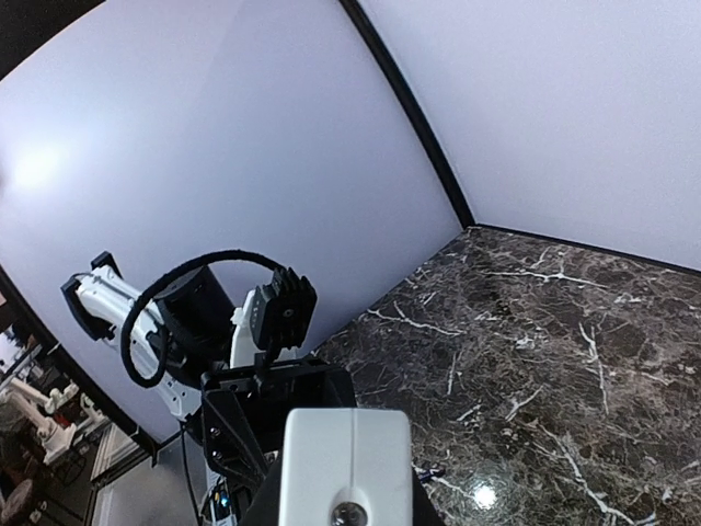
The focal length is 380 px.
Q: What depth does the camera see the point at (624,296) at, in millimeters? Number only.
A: 466
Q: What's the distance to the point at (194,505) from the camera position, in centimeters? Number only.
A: 56.7
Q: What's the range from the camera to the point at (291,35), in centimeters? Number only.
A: 73.6
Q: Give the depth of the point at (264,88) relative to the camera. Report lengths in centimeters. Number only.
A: 74.2
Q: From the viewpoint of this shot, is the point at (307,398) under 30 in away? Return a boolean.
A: True
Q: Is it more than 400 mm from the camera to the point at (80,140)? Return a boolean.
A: True
